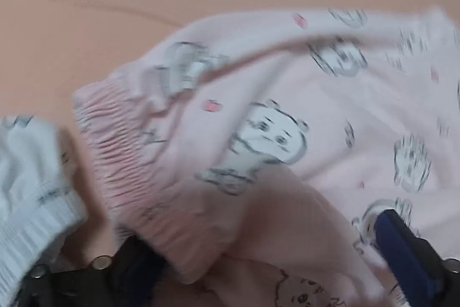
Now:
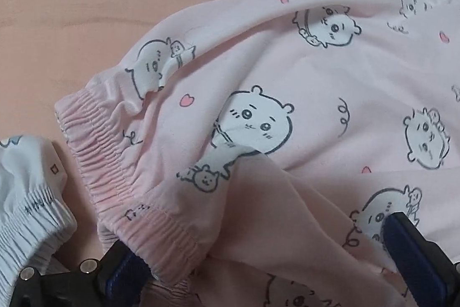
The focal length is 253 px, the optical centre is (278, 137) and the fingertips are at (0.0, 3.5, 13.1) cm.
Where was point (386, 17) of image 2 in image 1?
[387, 51]
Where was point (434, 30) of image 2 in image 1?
[426, 67]
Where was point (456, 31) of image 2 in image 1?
[445, 70]
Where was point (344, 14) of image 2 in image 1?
[352, 44]
